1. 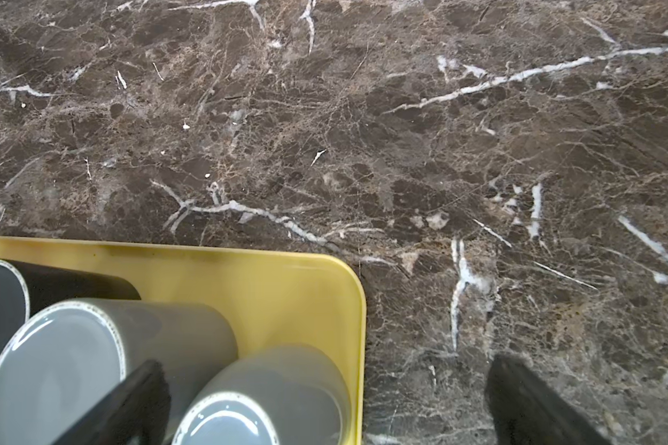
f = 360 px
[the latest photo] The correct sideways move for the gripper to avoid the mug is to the right.
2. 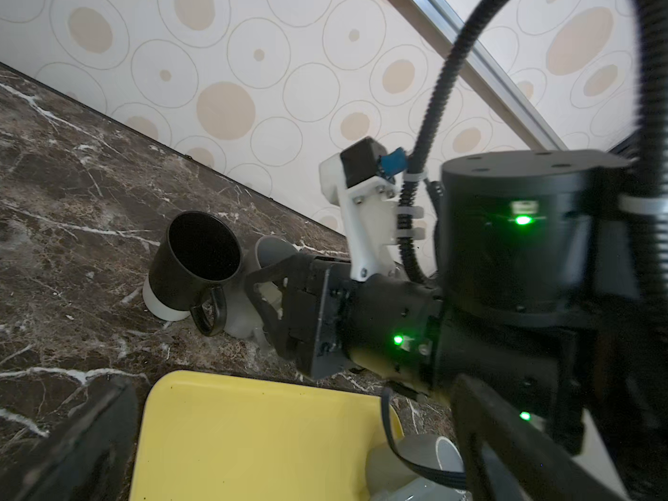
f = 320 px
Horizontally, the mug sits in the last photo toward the left.
